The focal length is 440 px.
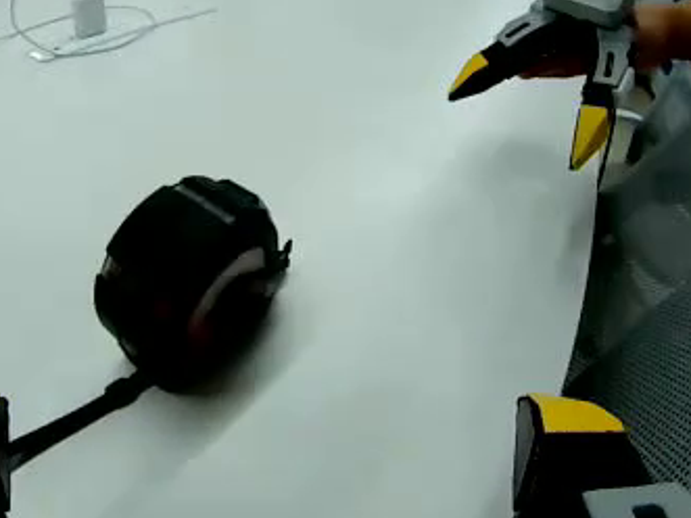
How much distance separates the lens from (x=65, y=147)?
0.983 ft

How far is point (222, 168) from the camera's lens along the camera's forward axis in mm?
320

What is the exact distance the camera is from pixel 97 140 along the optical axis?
1.021 feet

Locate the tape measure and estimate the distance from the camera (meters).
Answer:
(186, 278), 0.150 meters

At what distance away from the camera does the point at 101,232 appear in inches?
9.93

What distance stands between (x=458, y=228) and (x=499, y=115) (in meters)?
0.25

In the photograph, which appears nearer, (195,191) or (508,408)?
(195,191)

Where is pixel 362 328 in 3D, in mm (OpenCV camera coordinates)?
(10, 40, 251)

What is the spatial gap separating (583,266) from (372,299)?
191 mm

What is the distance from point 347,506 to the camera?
0.18 m

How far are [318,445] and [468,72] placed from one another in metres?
0.31

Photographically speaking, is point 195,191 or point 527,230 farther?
point 527,230

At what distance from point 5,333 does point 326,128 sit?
0.31 m

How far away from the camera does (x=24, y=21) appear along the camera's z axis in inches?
18.72

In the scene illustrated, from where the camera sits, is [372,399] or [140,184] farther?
[140,184]

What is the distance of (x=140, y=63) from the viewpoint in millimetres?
420

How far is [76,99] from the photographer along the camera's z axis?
35.0 cm

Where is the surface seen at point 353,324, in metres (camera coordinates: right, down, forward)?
(0.005, 0.037, 0.251)
